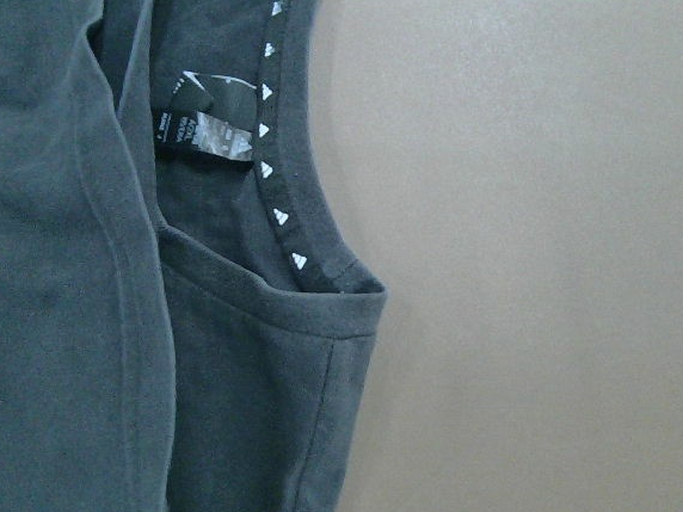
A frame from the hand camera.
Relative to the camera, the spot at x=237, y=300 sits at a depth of 210 mm.
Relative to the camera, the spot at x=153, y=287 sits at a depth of 186 mm.
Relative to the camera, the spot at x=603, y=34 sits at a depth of 239 mm.
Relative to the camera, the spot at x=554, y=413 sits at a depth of 205 mm.
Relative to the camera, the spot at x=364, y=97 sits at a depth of 233 mm.
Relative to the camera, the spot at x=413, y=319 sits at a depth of 213 mm.
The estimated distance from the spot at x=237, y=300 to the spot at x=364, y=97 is 100 mm.
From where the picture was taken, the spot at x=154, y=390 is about 181 mm away.
